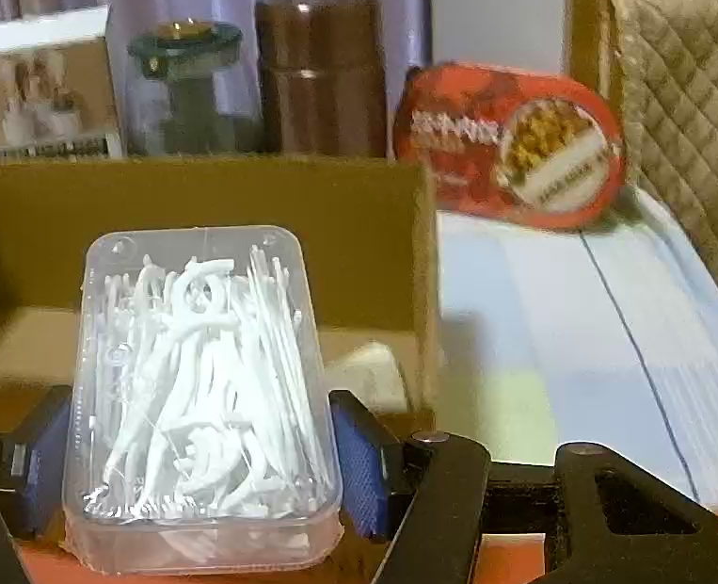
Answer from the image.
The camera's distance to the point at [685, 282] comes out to twenty-one inches.
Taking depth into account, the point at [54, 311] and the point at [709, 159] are twenty-five inches apart.
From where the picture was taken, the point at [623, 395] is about seventeen inches away.
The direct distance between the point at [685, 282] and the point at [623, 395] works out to six inches.
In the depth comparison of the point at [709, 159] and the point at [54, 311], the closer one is the point at [54, 311].
